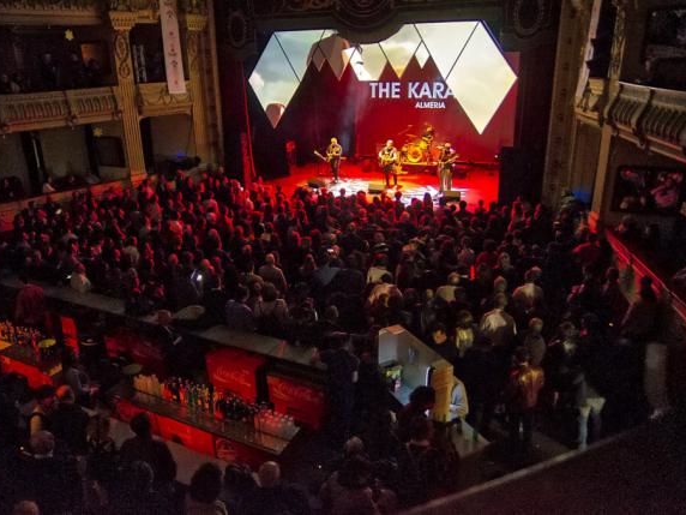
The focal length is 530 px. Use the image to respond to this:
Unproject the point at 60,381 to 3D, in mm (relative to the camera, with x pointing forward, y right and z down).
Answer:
(7486, -4007, 1752)

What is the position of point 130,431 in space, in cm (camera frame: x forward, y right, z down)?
(672, -271, 221)

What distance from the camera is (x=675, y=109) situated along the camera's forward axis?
790 cm

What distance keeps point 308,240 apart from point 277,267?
97 centimetres

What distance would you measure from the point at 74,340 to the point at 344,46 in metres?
16.4

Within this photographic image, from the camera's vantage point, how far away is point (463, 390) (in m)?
5.61

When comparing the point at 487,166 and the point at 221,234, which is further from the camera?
the point at 487,166

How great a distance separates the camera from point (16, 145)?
16.7 meters

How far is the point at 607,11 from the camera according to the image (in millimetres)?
10827

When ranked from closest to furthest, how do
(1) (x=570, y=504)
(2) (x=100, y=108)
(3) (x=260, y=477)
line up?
(1) (x=570, y=504) < (3) (x=260, y=477) < (2) (x=100, y=108)

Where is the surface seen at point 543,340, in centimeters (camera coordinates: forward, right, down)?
(638, 240, 99)

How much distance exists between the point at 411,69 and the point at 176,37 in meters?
8.75

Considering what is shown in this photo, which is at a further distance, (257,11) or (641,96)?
(257,11)

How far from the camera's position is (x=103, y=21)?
1629 cm

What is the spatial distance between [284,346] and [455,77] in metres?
15.1

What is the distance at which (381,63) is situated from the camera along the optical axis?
20.7 m

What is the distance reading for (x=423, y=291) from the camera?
7842 millimetres

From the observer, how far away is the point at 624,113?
9550 mm

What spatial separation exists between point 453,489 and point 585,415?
202 centimetres

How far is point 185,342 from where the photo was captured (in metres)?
7.29

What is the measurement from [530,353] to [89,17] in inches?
639

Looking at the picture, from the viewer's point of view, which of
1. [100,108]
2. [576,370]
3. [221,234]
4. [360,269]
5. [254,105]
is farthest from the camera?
[254,105]

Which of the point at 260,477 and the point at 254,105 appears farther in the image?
the point at 254,105
